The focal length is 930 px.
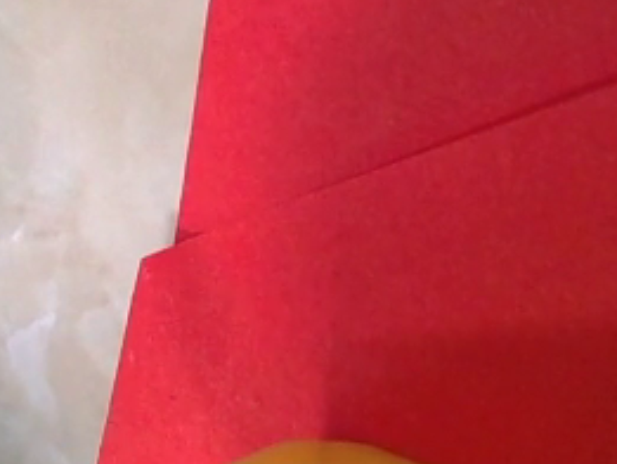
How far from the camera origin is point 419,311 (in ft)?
0.249

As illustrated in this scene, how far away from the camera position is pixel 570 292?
65 millimetres

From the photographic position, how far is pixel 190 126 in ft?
0.305

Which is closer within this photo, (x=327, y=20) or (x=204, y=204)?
(x=327, y=20)

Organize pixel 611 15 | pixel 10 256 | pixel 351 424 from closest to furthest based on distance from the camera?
pixel 611 15
pixel 351 424
pixel 10 256

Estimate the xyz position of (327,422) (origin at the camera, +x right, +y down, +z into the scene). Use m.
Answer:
(0.002, 0.017, 0.088)

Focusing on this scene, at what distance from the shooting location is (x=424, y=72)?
68 millimetres

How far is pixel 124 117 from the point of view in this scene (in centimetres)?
10.1

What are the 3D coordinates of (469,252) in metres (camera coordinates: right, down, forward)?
(0.012, 0.001, 0.070)

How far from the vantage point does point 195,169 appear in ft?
0.303

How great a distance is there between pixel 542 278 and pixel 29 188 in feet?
0.258

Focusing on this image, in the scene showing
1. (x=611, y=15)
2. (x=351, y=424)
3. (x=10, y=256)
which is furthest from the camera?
(x=10, y=256)

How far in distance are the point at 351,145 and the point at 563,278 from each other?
2.0 cm

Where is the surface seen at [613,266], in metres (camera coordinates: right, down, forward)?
(0.020, 0.002, 0.063)

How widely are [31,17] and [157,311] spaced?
0.038m

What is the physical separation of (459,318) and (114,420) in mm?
61

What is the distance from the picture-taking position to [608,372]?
66mm

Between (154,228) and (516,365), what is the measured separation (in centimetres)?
4.8

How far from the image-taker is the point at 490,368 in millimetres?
73

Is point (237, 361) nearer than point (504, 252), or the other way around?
point (504, 252)

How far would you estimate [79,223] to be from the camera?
0.116 m

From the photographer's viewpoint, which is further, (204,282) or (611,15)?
(204,282)

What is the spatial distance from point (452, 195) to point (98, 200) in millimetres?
55
